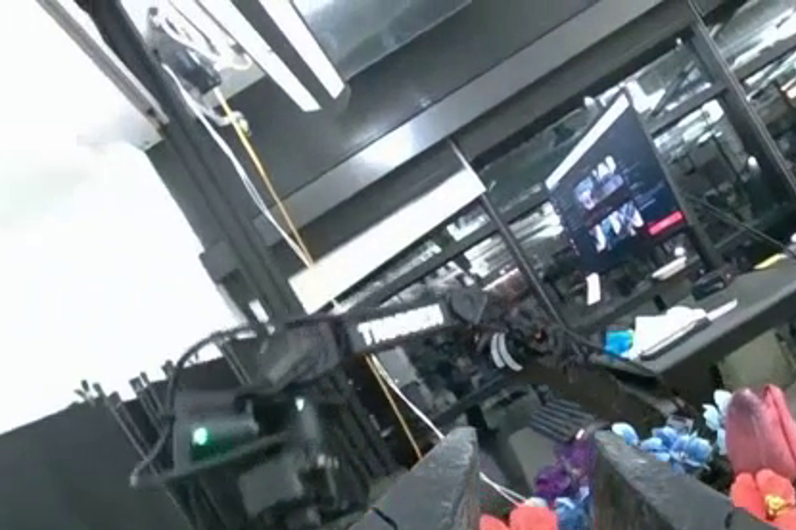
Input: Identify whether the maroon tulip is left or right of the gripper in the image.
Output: Right
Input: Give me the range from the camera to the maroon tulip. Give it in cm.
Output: 29.1 cm
